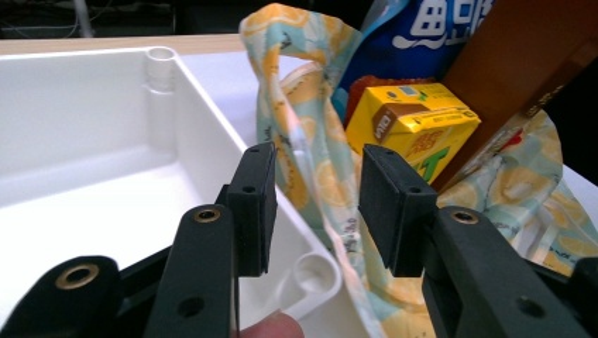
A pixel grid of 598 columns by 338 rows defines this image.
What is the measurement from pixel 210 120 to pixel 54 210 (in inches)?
4.66

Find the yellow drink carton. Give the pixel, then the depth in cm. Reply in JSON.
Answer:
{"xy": [412, 123], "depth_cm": 15.7}

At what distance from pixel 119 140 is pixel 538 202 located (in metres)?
0.309

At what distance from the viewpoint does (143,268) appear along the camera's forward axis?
0.065m

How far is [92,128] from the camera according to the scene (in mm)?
208

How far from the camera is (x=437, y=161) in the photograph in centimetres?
19.8

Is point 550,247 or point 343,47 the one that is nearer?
point 343,47

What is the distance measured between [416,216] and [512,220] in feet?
0.616

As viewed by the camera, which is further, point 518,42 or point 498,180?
point 498,180

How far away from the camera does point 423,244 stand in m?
0.080

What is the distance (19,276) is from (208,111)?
0.133 m

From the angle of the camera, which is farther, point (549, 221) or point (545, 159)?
point (549, 221)

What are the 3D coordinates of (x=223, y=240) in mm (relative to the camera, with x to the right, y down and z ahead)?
(-16, 15, 64)

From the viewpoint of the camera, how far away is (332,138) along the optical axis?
17.7cm

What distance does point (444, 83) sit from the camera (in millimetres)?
201

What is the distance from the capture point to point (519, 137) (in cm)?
23.6

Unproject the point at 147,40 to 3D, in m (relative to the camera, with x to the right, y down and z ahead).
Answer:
(-0.200, -0.170, 0.401)

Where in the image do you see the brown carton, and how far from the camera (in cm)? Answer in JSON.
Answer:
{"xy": [523, 64], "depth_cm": 16.4}

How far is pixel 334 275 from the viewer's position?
117 millimetres
